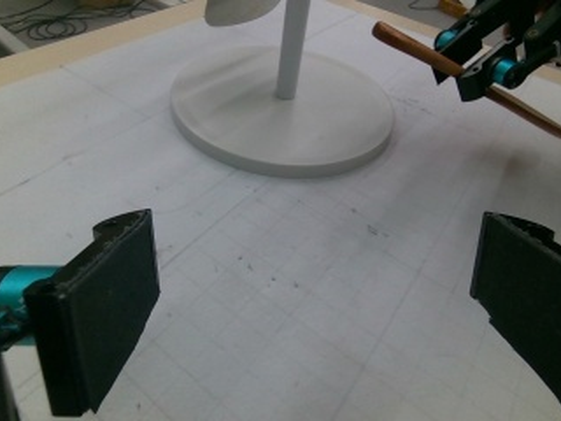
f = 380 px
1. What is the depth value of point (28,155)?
28.3 centimeters
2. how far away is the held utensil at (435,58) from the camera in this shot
24.4 centimeters
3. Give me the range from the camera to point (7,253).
22.4 centimeters
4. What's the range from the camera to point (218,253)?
24.1 centimeters
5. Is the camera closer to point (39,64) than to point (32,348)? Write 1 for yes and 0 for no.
0
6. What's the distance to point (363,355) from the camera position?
20.6 centimeters
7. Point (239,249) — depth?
24.5 centimeters
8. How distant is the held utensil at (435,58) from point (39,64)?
37.9 centimeters
